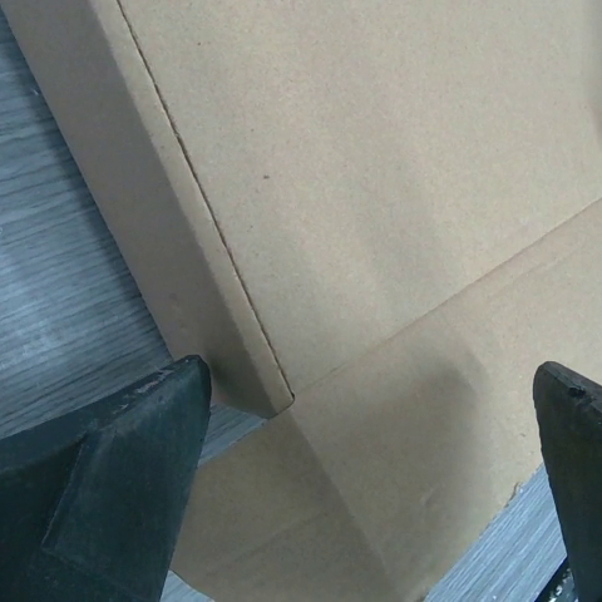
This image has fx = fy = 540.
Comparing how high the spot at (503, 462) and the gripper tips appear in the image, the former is lower.
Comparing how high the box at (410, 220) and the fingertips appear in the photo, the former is higher.
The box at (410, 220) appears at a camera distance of 16cm.
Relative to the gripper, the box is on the right.
